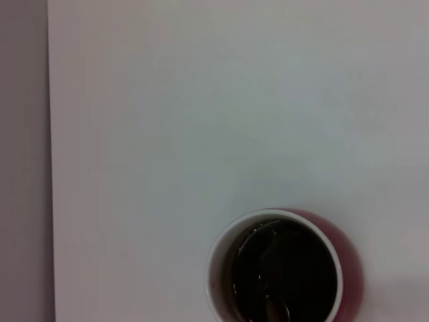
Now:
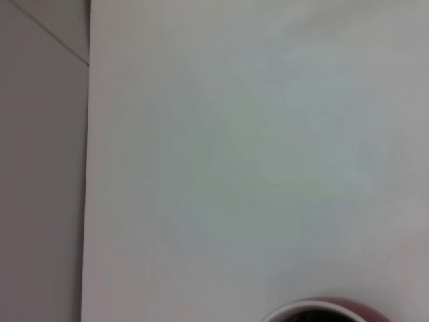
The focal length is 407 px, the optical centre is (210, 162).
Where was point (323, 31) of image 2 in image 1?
out of view
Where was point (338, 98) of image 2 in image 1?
[298, 19]
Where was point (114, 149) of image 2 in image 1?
[76, 78]
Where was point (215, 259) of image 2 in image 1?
[182, 180]
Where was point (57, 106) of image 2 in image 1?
[12, 34]
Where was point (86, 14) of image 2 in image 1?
out of view
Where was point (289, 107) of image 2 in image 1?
[251, 30]
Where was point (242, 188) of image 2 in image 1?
[206, 113]
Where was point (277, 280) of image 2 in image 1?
[240, 195]
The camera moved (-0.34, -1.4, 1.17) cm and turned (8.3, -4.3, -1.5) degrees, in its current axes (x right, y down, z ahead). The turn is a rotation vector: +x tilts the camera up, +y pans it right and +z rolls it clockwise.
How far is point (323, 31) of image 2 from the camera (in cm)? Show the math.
Same point in image 1: out of view, so can't triangulate
Estimated depth: about 38.1 cm
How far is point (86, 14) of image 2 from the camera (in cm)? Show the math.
Same point in image 1: out of view, so can't triangulate
Estimated depth: about 56.4 cm
